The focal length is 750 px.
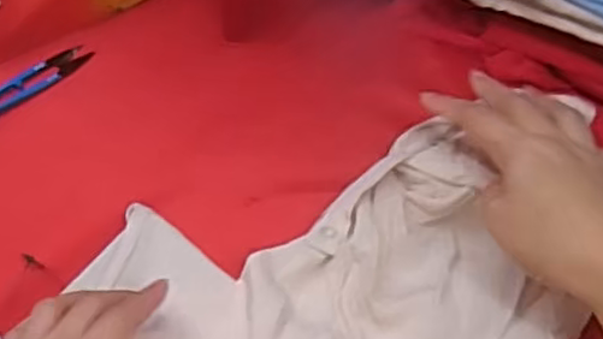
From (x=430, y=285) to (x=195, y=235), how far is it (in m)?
0.142

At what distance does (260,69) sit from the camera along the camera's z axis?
58.5cm

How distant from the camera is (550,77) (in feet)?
1.865

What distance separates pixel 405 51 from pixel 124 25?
0.717ft

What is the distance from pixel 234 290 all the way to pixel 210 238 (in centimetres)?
4.4

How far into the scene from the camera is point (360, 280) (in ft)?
1.516

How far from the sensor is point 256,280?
45.4cm

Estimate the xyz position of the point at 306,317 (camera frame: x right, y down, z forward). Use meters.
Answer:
(0.000, 0.083, 0.443)

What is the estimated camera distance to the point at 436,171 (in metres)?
0.494

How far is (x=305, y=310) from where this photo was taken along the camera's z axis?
0.446m

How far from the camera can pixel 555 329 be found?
1.496ft

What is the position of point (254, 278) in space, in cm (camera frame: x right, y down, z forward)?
(-2.9, 6.4, 45.5)

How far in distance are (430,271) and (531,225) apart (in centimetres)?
8.7

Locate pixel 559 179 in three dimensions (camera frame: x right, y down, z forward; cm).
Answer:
(12.1, 0.3, 40.2)

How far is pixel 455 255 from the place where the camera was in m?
0.489

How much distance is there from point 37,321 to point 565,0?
1.214ft

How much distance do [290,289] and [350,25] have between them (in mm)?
238

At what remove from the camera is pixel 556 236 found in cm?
39.0
